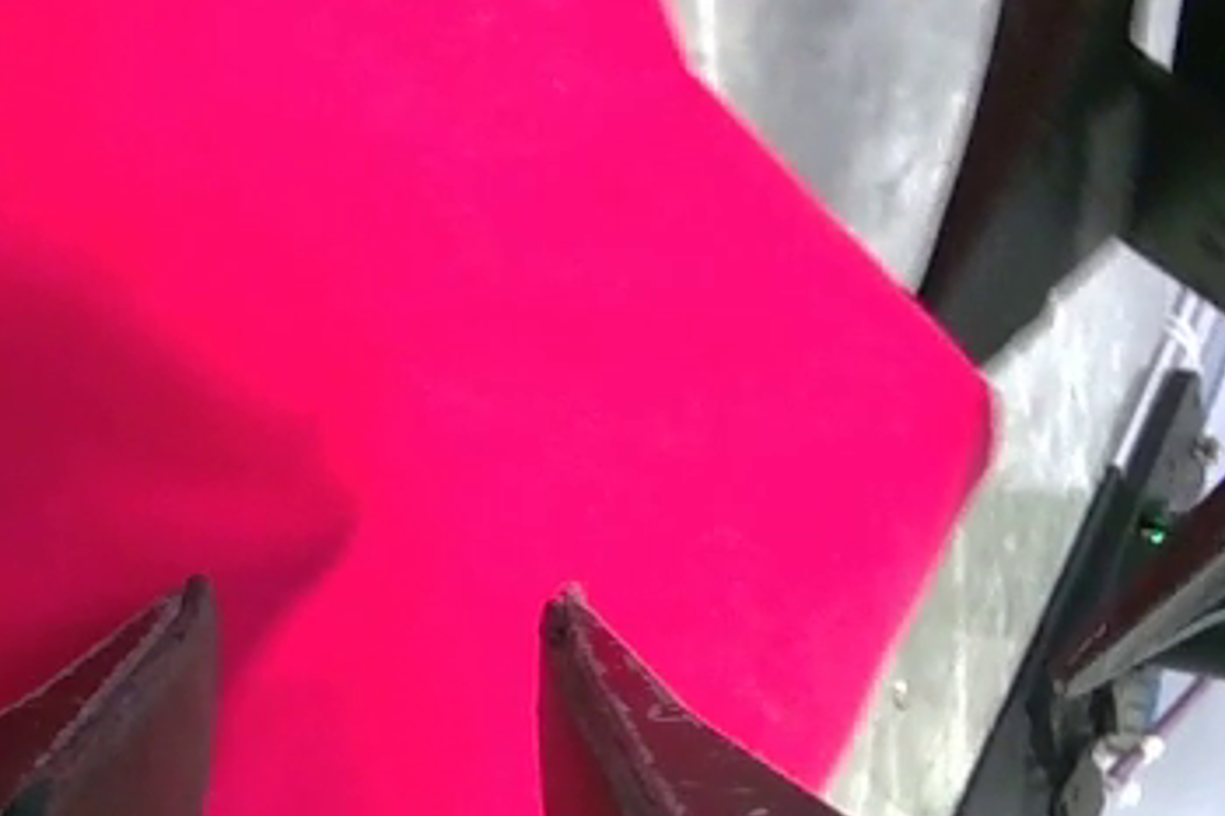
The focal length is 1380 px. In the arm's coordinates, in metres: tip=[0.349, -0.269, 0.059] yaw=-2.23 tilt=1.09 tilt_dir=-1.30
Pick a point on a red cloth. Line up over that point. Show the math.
Red cloth: at (218, 176)
Going straight down, the gripper lands at: (187, 589)
Error right in the picture ≈ 0.003 m
Error up in the picture ≈ 0.052 m
Picture right, in the arm's axes = (cos(yaw), sin(yaw)) = (cos(-2.23), sin(-2.23)) = (-0.612, -0.790)
Picture up, in the arm's axes = (-sin(yaw), cos(yaw)) = (0.790, -0.612)
Move = error right · picture right + error up · picture up = 0.003 · (-0.612, -0.790) + 0.052 · (0.790, -0.612) = (0.039, -0.034) m
Goal = tip + move = (0.349, -0.269) + (0.039, -0.034) = (0.388, -0.303) m
Distance to move = √(0.039² + (-0.034)²) = 0.052 m
Lined up already (within 0.02 m)? 0.052 ≥ 0.02, so no
